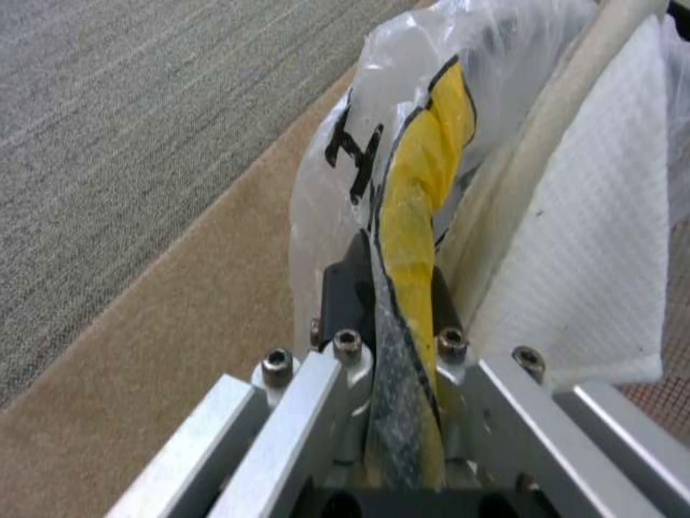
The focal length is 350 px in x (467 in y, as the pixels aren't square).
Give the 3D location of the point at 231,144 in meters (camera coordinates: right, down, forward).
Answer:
(-0.174, -0.129, 0.533)

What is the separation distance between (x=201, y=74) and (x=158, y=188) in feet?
0.649

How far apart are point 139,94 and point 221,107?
127 millimetres

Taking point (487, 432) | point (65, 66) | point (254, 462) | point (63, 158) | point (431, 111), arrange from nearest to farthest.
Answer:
point (254, 462) → point (487, 432) → point (431, 111) → point (63, 158) → point (65, 66)

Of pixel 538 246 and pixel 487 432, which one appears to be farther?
pixel 538 246

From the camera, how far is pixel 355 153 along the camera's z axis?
0.159 meters

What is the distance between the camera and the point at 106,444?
0.340m

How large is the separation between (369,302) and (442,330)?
0.024m

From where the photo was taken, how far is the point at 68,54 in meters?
0.562

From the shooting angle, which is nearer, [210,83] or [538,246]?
[538,246]

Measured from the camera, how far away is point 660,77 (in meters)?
0.135

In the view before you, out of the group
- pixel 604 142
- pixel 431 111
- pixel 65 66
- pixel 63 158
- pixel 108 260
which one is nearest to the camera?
pixel 431 111

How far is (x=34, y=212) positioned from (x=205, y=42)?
343 millimetres

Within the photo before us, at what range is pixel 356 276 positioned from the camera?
12.2 cm

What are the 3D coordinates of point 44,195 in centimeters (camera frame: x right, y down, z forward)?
(-38.8, -6.1, 44.7)

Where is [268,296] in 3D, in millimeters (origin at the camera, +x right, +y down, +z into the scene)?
(-95, 35, 435)

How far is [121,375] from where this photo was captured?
0.369 meters

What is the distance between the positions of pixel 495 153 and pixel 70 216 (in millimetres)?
503

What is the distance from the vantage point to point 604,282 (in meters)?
0.139

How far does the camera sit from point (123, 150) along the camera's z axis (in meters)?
0.499

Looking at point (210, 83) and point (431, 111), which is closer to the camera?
point (431, 111)

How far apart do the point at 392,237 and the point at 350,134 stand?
0.066 m

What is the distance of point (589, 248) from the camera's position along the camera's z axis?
140mm
